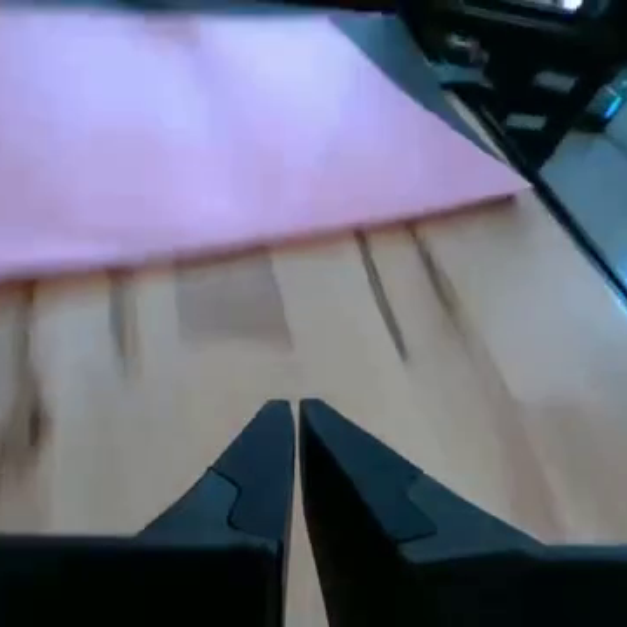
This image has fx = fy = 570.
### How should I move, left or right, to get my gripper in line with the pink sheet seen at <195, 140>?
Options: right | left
left

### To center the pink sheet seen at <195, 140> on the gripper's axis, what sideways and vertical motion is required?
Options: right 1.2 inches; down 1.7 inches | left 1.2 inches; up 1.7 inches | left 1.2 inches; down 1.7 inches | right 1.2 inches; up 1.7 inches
left 1.2 inches; up 1.7 inches

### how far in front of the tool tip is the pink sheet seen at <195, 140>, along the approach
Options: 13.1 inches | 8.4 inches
8.4 inches

